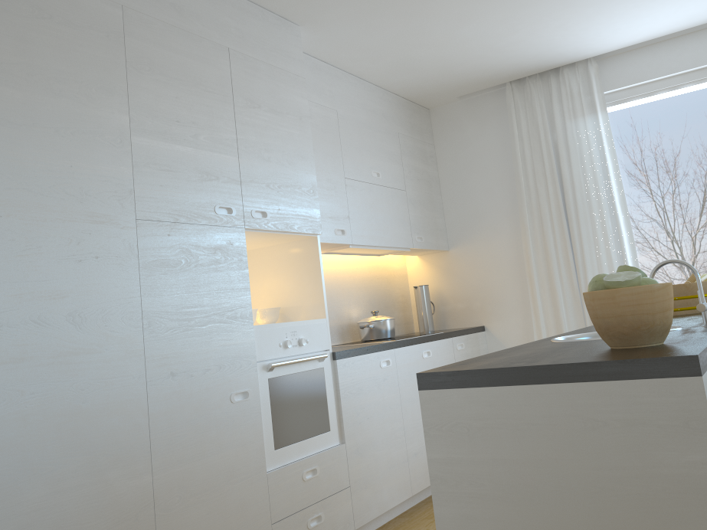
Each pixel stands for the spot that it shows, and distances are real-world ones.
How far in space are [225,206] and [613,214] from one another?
9.41 feet

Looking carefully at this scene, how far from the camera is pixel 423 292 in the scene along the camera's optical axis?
5.18 m

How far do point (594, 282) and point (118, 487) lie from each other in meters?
1.65

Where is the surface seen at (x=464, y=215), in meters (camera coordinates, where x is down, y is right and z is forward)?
(-0.38, 0.86, 5.23)

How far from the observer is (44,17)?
226cm

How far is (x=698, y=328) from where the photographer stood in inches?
79.7

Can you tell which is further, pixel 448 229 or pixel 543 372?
pixel 448 229

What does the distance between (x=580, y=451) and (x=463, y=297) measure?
3.84 metres

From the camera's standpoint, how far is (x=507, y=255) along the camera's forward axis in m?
5.05

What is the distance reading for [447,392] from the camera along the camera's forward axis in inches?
62.0

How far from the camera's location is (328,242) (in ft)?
12.8

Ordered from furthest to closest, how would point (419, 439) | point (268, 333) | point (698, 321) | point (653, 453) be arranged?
point (419, 439), point (268, 333), point (698, 321), point (653, 453)

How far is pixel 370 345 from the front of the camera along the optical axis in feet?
12.3

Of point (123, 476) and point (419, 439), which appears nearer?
point (123, 476)

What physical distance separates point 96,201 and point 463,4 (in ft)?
7.44

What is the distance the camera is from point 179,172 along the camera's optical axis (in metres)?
2.71

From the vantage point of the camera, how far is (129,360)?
7.85 feet

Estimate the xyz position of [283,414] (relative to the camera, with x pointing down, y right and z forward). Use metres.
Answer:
(0.66, -0.31, 3.08)

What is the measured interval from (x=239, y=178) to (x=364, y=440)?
1513 mm

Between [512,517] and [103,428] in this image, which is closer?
[512,517]

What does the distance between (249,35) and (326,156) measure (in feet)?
3.25

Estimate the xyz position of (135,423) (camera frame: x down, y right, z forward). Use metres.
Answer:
(0.54, -0.75, 2.38)

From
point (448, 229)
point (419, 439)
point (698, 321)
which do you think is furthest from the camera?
point (448, 229)
